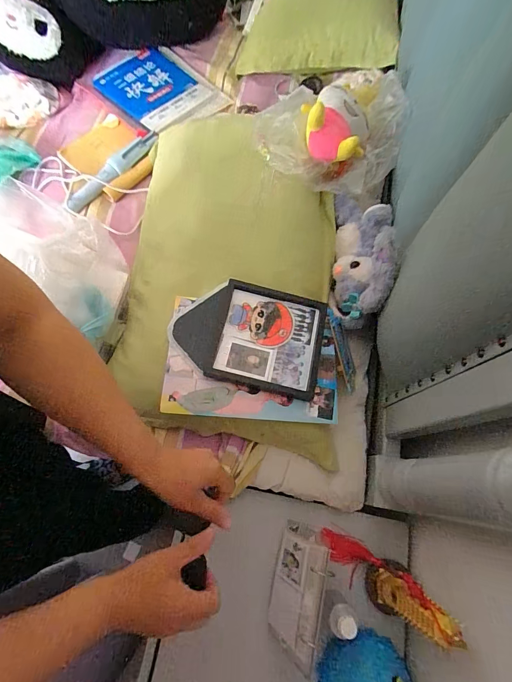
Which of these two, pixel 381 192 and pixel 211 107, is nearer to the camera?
pixel 381 192

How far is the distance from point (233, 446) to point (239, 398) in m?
0.111

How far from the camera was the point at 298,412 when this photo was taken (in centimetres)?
50.2

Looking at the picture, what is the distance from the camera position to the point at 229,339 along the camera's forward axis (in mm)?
513

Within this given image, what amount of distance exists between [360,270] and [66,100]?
0.872m

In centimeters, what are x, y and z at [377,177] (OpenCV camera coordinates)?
(21.0, -28.0, 60.3)

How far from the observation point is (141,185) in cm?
75.4

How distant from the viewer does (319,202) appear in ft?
2.077

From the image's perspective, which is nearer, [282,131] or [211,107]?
[282,131]

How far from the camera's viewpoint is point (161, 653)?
507 millimetres

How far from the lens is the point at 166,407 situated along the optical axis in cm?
48.2

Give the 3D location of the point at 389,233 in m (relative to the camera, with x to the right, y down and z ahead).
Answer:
(0.179, -0.142, 0.465)

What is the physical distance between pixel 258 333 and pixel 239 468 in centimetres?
23.4

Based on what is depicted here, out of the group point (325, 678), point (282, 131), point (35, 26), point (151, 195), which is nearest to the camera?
point (325, 678)

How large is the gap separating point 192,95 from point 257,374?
760mm

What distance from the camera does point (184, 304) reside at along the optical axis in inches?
21.54

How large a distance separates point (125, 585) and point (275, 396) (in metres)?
0.295

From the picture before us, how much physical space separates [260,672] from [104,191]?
3.081 ft

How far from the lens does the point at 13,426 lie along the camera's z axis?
0.480 metres

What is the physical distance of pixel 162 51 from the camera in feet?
3.144

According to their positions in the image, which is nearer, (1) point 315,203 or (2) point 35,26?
(1) point 315,203

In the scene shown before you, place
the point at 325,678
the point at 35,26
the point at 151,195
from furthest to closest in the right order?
1. the point at 35,26
2. the point at 151,195
3. the point at 325,678

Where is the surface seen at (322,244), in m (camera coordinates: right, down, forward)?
(0.126, -0.181, 0.650)
